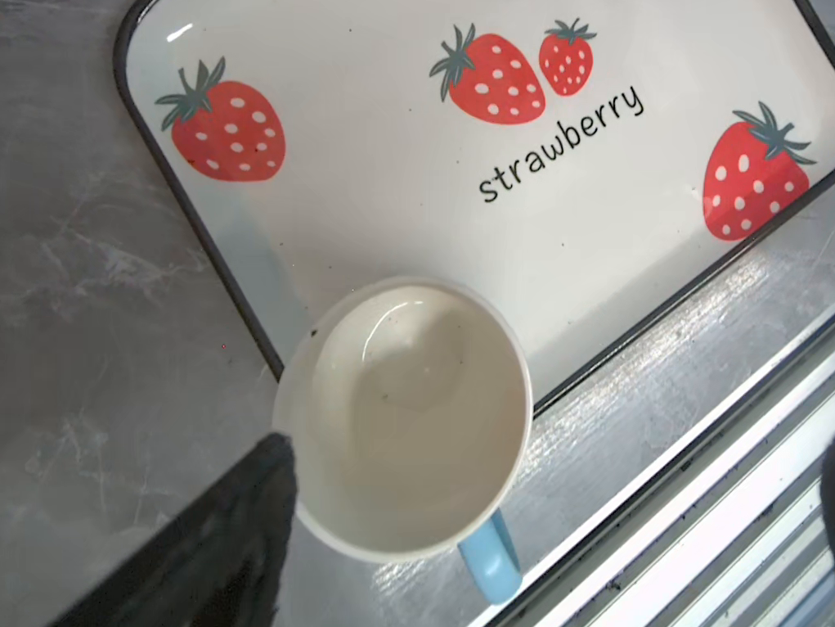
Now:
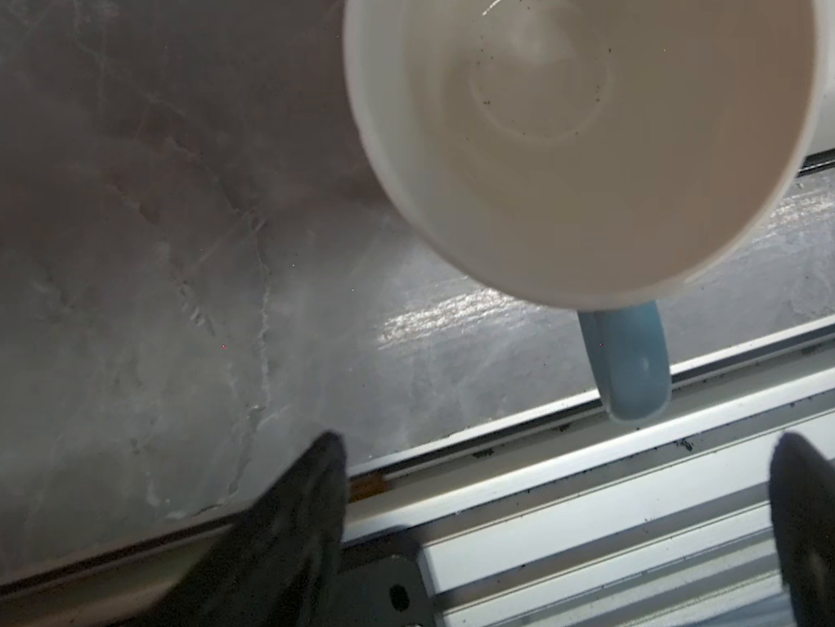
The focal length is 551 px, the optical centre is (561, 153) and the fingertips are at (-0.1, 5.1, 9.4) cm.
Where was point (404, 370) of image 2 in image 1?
[378, 622]
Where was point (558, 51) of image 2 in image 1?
[425, 340]
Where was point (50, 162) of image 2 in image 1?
[69, 572]
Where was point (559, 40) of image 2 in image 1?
[424, 333]
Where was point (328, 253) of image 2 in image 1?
[294, 555]
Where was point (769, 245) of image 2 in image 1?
[617, 408]
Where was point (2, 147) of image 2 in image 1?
[31, 576]
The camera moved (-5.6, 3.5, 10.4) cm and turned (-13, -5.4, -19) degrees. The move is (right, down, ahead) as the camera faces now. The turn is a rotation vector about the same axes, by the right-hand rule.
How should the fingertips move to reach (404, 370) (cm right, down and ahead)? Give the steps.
In image 1: (378, 622)
Lens distortion: small, but non-square pixels can throw off triangulation
Depth by eye ≈ 20.6 cm
Right of the camera ≈ -5.9 cm
Down from the camera ≈ 7.6 cm
From the fingertips = (right, down, depth) - fingertips = (-5.9, 7.6, 20.6) - (-0.1, 5.1, 9.4) = (-5.8, 2.5, 11.2) cm
Between the fingers? no
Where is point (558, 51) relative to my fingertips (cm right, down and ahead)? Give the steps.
In image 1: (425, 340)
Lens distortion: small, but non-square pixels can throw off triangulation
Depth by eye ≈ 18.5 cm
Right of the camera ≈ -0.1 cm
Down from the camera ≈ -3.2 cm
From the fingertips = (right, down, depth) - fingertips = (-0.1, -3.2, 18.5) - (-0.1, 5.1, 9.4) = (0.0, -8.3, 9.1) cm
Between the fingers? no
